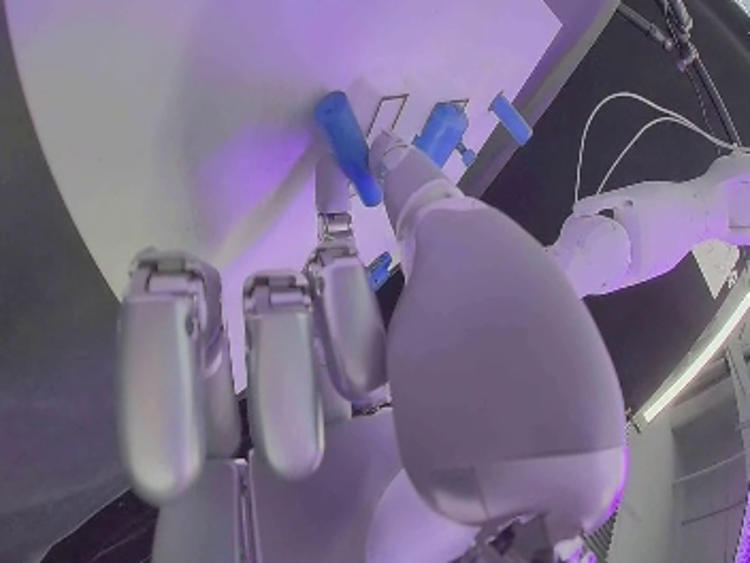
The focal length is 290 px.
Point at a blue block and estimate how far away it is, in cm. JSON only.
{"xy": [444, 131], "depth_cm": 14.3}
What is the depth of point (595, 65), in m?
0.555
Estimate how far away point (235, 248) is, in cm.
12.3
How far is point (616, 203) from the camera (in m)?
0.327
